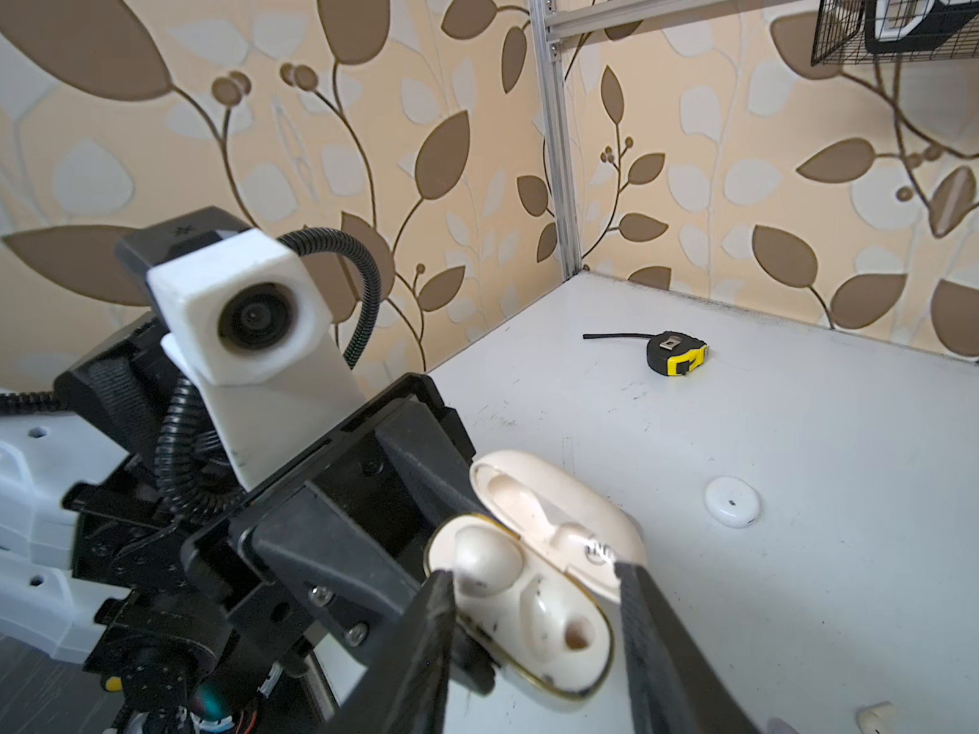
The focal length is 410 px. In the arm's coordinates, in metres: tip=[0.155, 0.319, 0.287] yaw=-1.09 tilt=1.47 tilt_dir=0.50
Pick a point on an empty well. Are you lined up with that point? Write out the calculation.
Empty well: at (577, 636)
Where the gripper would land if lowered vertically: (539, 612)
Gap right in the image ≈ 0.008 m
Gap up in the image ≈ -0.003 m
Image right, in the arm's axes = (cos(yaw), sin(yaw)) = (cos(-1.09), sin(-1.09)) = (0.462, -0.887)
Image up, in the arm's axes = (-sin(yaw), cos(yaw)) = (0.887, 0.462)
Move = gap right × image right + gap up × image up = 0.008 × (0.462, -0.887) + (-0.003) × (0.887, 0.462) = (0.001, -0.008) m
Goal = tip + move = (0.155, 0.319) + (0.001, -0.008) = (0.156, 0.311) m
Length of the move = √(0.001² + (-0.008)²) = 0.008 m
Lined up (within 0.02 m)? 0.008 < 0.02, so yes
